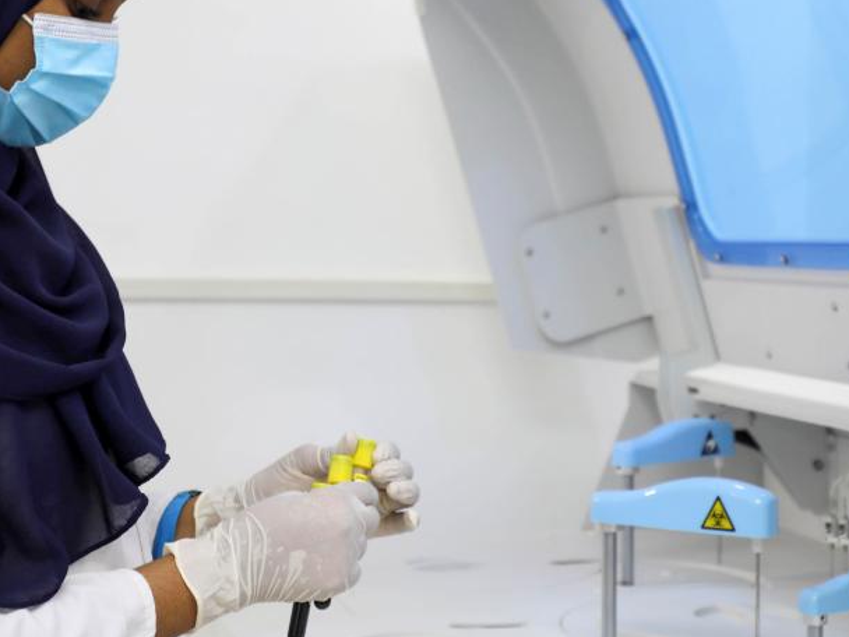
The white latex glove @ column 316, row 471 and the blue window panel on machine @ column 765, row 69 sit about 1.8 ft from each other.
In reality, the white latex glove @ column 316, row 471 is 0.3 ft wide.
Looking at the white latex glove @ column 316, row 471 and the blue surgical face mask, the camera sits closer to the blue surgical face mask.
